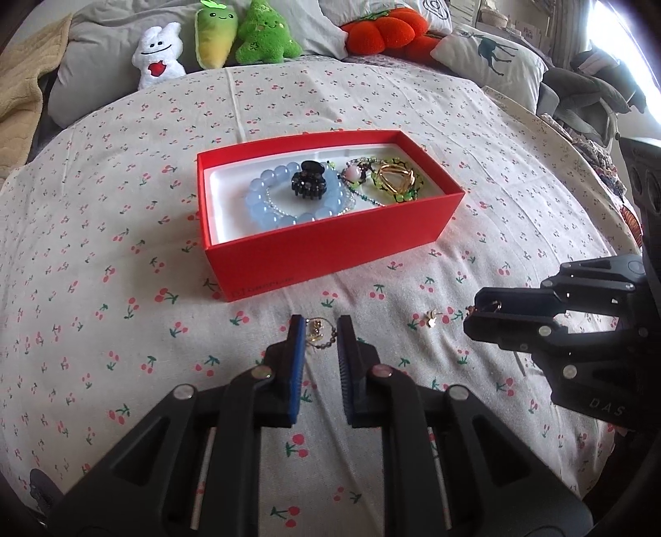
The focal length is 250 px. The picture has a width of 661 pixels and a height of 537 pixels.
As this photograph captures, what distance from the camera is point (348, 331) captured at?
0.342ft

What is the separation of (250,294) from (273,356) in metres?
0.073

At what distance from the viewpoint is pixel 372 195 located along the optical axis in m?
0.179

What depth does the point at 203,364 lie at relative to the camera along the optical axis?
0.417ft

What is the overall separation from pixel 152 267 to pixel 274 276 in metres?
0.095

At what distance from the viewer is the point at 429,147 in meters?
0.280

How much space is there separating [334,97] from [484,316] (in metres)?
0.352

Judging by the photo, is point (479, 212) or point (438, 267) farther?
point (479, 212)

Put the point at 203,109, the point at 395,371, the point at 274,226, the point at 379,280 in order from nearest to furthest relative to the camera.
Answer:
the point at 395,371, the point at 274,226, the point at 379,280, the point at 203,109

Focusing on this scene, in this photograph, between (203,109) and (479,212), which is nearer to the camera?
(479,212)

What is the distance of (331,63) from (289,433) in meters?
0.547

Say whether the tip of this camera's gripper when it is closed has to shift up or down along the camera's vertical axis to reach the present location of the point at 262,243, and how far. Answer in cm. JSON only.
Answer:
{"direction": "up", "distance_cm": 4.3}

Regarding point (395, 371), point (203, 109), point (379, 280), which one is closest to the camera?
point (395, 371)

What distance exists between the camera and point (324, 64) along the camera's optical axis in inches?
14.68

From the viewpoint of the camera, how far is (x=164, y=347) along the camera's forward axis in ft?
0.419

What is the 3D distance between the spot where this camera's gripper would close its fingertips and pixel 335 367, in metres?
0.029

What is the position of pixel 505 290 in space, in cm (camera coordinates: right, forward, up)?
(10.7, 11.7, -1.7)

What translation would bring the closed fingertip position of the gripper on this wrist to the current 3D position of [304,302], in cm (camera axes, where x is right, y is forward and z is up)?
(-0.9, 2.8, 0.9)

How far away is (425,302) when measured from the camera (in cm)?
16.5

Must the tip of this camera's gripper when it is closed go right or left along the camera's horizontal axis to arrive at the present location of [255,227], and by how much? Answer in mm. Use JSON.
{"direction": "left", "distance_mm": 38}

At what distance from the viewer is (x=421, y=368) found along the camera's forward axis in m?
0.139

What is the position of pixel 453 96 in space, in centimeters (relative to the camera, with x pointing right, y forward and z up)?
(28.1, 39.8, 34.5)

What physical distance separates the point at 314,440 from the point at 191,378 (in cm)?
7.6

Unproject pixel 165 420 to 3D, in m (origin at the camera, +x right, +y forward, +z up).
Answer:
(-0.043, 0.052, -0.045)

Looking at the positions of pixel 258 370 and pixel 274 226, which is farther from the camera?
pixel 274 226

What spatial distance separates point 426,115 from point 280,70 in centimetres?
26.0

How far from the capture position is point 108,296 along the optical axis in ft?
0.456
